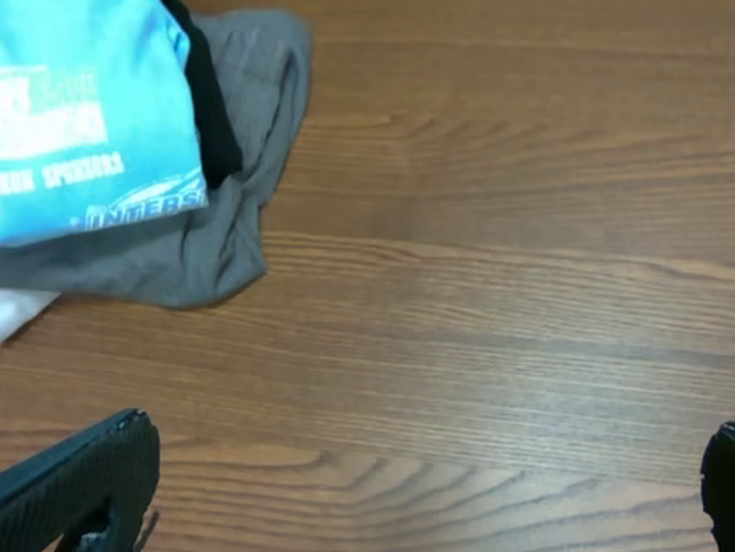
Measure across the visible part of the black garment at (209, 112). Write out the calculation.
True size ≈ 13.9 cm
Edge pixels: (184, 4), (225, 177)
Size in pixels = √((225 − 184)² + (177 − 4)²) = 178 px
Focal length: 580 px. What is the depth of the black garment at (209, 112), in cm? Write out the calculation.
Distance from the camera = focal length × true size ÷ size in pixels = 580 × 13.9 ÷ 178 = 45.3 cm
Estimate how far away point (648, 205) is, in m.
0.47
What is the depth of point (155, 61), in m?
0.38
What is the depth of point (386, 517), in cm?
37.1
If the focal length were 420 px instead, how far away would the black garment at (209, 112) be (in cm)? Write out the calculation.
Distance from the camera = focal length × true size ÷ size in pixels = 420 × 13.9 ÷ 178 = 32.8 cm
